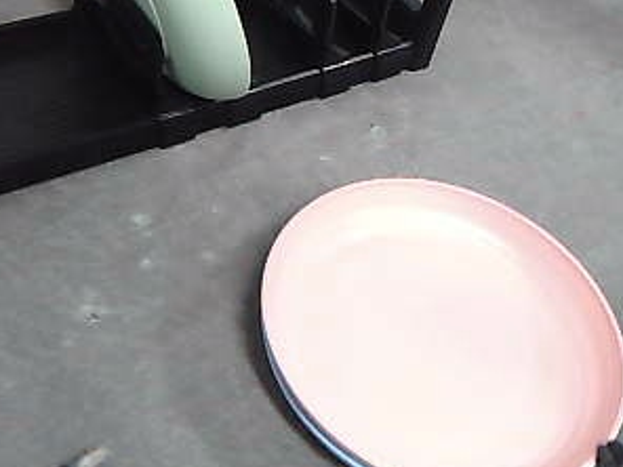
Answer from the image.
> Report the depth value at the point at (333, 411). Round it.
About 48 cm.
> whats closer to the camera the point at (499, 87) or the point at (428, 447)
The point at (428, 447).
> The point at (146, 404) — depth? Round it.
About 47 cm.
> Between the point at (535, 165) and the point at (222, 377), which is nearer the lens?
The point at (222, 377).
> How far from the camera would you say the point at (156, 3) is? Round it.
About 49 cm.
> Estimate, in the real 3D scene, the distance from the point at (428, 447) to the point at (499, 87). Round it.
About 31 cm.
